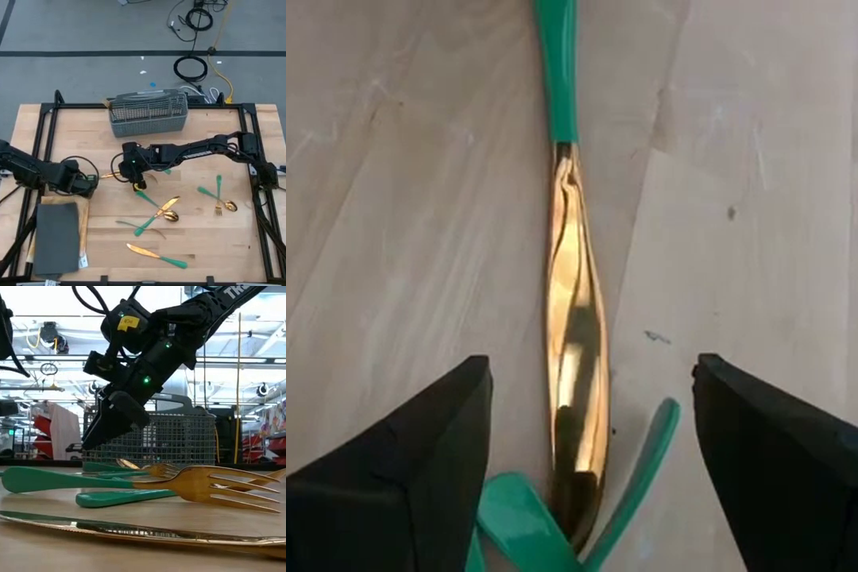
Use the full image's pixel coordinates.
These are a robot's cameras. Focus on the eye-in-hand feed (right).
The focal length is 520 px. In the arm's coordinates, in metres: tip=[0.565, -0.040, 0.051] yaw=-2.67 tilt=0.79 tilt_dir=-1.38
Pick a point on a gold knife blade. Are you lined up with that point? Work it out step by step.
Gold knife blade: pixel (567, 343)
Where the gripper would land, going straight down: (525, 414)
Offset right in the picture ≈ 0.012 m
Offset up in the picture ≈ 0.022 m
Picture right, in the arm's axes = (cos(yaw), sin(yaw)) = (cos(-2.67), sin(-2.67)) = (-0.891, -0.454)
Picture up, in the arm's axes = (-sin(yaw), cos(yaw)) = (0.454, -0.891)
Move = offset right · picture right + offset up · picture up = 0.012 · (-0.891, -0.454) + 0.022 · (0.454, -0.891) = (-0.001, -0.025) m
New position = tip + move = (0.565, -0.040) + (-0.001, -0.025) = (0.564, -0.065) m
Length of the move = √((-0.001)² + (-0.025)²) = 0.025 m
Lined up (within 0.02 m)? 0.025 ≥ 0.02, so no
